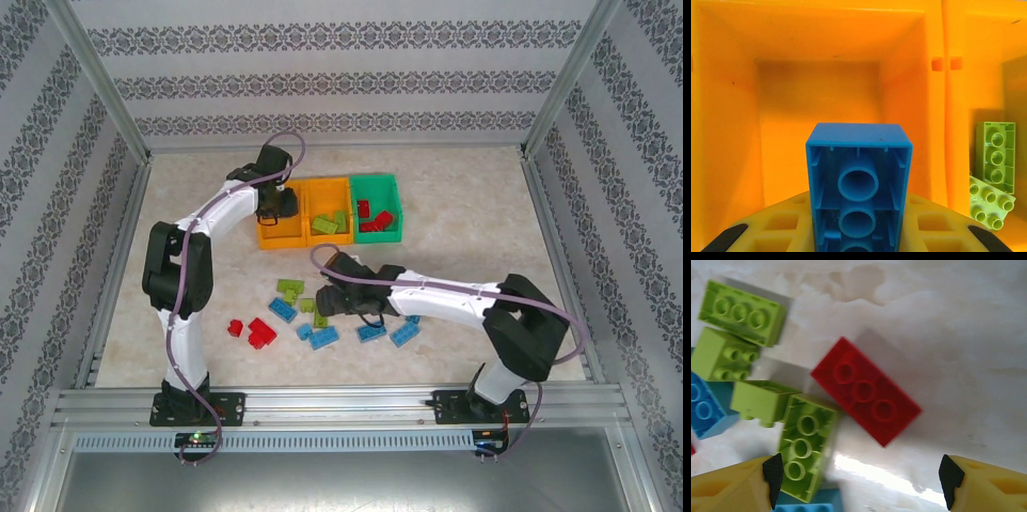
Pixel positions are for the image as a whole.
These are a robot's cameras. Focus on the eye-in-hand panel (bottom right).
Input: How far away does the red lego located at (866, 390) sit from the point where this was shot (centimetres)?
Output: 12.5 centimetres
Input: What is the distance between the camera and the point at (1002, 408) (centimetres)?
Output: 12.5 centimetres
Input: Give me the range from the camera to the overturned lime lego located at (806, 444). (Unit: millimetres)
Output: 134 millimetres
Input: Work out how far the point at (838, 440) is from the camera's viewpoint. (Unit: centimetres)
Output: 14.9 centimetres
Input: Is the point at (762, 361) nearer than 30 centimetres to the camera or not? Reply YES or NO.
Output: YES
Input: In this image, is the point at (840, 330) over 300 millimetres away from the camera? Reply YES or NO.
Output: NO
